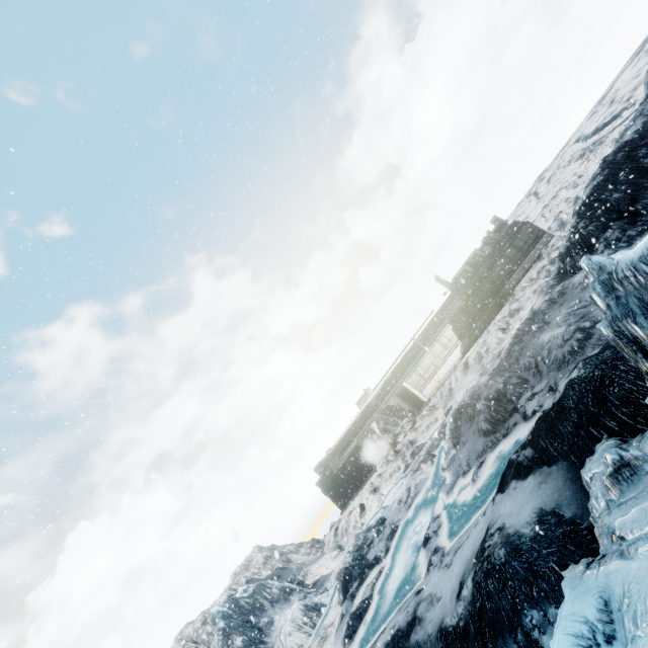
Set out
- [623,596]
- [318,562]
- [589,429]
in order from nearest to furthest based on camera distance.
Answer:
1. [623,596]
2. [589,429]
3. [318,562]

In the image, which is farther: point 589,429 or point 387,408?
point 387,408

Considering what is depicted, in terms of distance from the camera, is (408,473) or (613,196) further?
(408,473)

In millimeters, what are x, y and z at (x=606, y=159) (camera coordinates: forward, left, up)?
(17781, -15531, 9030)

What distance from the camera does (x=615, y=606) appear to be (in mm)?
4176

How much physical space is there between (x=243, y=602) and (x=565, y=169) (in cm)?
5685

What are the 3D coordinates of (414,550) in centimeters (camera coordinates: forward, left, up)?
(1390, -389, -971)

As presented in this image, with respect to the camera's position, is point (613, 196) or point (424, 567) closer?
point (424, 567)

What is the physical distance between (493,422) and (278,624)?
764 inches

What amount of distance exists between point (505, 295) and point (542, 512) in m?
25.7

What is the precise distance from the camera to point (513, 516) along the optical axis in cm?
768

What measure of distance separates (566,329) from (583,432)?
609 cm

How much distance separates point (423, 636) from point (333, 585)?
50.0ft

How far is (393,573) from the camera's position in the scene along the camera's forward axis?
563 inches

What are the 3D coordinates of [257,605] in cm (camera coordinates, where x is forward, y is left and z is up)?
(2303, 471, -2004)

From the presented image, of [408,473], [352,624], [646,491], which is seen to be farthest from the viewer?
[408,473]

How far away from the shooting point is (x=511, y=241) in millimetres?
29047

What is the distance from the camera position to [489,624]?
6.38 meters

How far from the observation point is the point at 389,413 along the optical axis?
38.3 m

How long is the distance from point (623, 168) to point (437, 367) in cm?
1890

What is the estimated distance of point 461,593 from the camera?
773 centimetres

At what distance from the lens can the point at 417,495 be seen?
17594 millimetres

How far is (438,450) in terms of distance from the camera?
20266 mm
